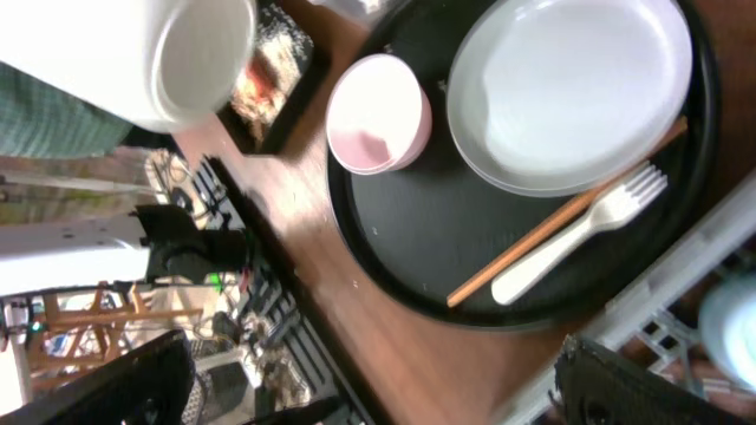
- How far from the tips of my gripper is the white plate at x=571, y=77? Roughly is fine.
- About 32 centimeters.
